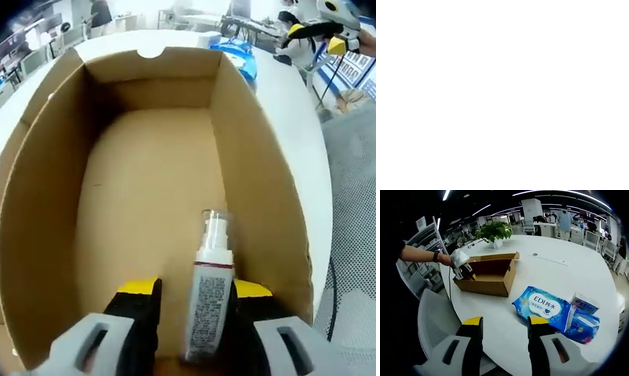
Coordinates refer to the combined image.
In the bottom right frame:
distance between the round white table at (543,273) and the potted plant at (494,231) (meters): 0.585
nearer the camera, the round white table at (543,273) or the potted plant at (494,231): round white table
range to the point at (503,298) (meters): 0.325
